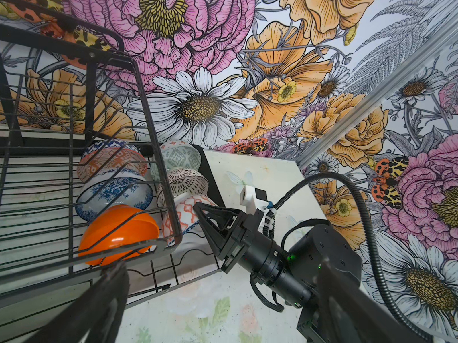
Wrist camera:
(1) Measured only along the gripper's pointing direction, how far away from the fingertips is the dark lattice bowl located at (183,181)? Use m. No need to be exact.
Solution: 0.26
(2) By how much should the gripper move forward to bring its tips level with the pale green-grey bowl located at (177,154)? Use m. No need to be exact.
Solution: 0.33
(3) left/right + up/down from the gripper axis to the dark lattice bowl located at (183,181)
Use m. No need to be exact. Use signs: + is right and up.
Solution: (-0.08, -0.11)
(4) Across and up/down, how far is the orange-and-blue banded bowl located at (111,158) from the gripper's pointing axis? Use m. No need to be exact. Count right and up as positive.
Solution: (-0.19, -0.05)
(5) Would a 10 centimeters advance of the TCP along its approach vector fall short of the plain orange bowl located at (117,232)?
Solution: yes
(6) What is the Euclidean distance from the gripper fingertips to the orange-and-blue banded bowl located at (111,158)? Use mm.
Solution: 302
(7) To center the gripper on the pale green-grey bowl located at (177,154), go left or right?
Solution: left
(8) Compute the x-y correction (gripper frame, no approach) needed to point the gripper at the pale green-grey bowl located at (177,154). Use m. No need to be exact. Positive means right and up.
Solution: (-0.10, -0.08)
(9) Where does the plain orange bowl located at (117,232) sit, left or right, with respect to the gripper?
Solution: left
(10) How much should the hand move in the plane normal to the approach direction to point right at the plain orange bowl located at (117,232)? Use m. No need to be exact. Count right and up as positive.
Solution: (-0.16, -0.12)
